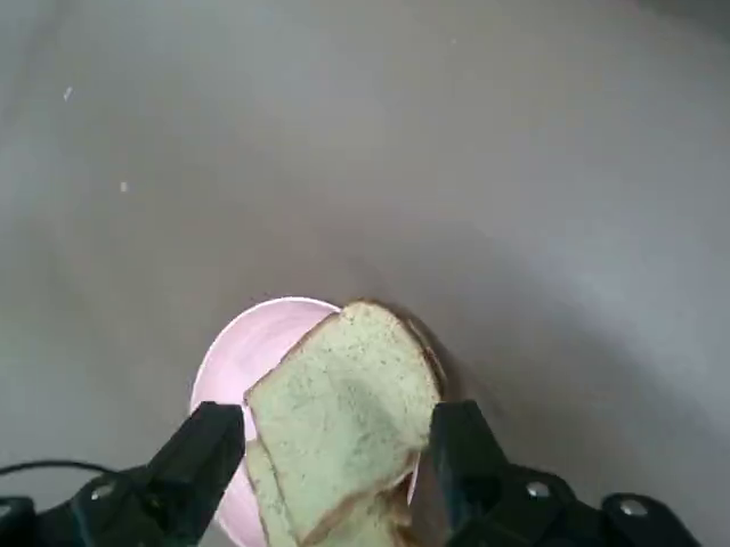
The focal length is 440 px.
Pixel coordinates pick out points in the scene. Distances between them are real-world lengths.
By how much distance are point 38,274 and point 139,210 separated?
0.185 m

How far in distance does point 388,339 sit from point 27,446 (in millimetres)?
490

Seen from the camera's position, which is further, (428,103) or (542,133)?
(428,103)

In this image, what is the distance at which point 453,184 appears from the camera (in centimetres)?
32.1

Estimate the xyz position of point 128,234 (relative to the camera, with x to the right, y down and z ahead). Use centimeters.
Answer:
(-25.6, -4.7, 46.8)

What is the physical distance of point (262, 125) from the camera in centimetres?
40.3

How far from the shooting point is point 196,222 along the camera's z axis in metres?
0.426

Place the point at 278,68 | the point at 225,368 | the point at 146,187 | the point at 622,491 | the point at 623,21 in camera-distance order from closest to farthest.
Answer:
the point at 622,491 < the point at 623,21 < the point at 225,368 < the point at 278,68 < the point at 146,187

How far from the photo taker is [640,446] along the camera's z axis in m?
0.256

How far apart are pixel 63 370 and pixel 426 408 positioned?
0.444 m

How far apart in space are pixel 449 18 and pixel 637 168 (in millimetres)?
179

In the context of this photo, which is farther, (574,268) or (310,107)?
(310,107)

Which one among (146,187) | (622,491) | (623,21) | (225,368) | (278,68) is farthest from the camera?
(146,187)

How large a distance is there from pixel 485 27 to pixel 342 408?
291 millimetres

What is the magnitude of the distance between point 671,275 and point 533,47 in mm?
179

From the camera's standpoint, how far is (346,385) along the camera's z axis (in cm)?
28.6

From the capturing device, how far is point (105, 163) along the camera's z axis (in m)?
0.497

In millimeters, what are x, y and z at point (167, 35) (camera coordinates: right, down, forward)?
(-218, -263, 473)

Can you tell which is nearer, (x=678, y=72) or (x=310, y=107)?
(x=678, y=72)

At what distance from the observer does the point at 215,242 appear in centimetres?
41.3

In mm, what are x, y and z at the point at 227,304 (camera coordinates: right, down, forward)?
(-128, 24, 400)

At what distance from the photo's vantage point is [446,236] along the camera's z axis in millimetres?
319

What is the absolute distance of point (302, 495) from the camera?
29.2 cm
